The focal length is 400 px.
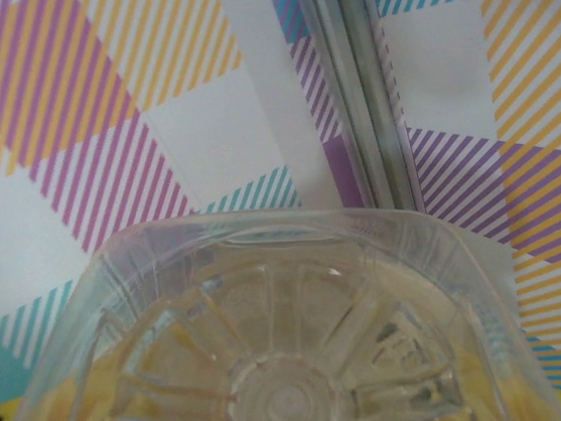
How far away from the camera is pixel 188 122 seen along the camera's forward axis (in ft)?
1.000

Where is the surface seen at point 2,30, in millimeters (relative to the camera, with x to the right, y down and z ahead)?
(-171, -111, 246)

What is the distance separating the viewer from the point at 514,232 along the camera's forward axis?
11.14 inches

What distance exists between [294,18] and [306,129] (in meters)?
0.087

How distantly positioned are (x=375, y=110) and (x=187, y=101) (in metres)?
0.154

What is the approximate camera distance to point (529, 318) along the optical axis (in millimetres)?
313

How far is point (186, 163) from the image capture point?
0.313 m

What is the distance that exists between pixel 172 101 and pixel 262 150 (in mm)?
81

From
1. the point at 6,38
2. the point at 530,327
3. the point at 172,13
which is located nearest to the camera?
the point at 6,38

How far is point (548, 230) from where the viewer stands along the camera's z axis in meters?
0.255

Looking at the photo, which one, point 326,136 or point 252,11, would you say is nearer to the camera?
point 252,11

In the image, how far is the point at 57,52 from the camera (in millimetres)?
260

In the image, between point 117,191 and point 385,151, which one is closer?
point 117,191

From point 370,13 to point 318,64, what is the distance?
0.054 meters

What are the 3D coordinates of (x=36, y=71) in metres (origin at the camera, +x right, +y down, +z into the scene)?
(-0.158, -0.091, 0.258)

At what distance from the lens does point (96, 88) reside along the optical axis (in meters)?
0.274

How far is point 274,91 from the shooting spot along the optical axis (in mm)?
324

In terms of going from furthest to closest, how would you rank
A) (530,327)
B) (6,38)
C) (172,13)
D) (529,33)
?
1. (530,327)
2. (172,13)
3. (6,38)
4. (529,33)

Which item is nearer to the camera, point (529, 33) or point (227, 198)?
point (529, 33)

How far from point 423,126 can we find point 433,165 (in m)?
0.035

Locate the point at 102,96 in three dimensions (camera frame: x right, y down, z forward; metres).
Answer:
(-0.124, -0.080, 0.277)

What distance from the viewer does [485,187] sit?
288mm

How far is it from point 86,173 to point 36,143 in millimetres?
36
